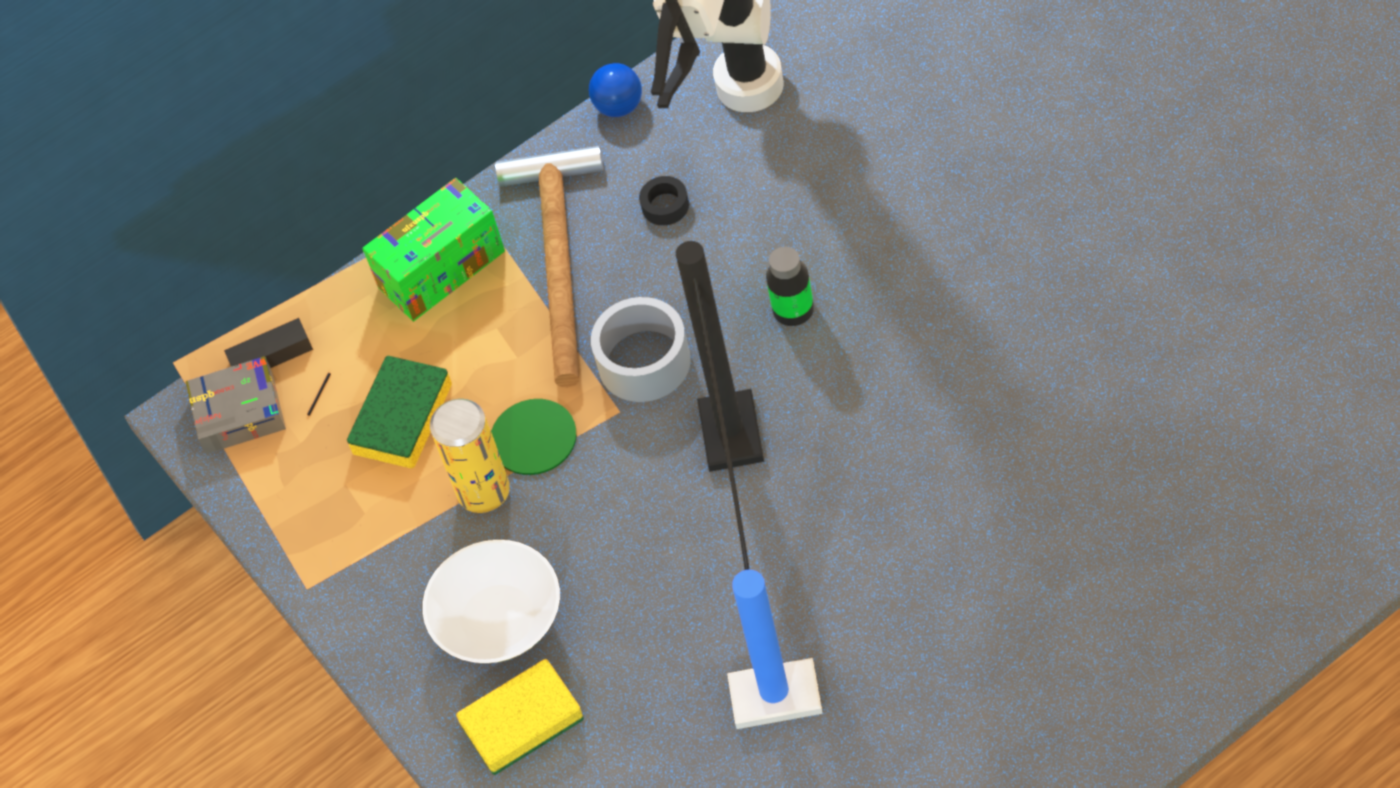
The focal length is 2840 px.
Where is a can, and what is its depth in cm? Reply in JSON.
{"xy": [470, 455], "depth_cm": 268.8}
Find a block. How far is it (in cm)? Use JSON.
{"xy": [272, 345], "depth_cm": 289.4}
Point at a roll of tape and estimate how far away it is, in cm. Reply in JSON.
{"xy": [628, 324], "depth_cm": 285.7}
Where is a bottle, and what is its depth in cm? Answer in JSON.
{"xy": [789, 287], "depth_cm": 279.8}
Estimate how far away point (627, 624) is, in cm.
269.3
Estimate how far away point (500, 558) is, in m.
2.724
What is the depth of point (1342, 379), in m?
2.735
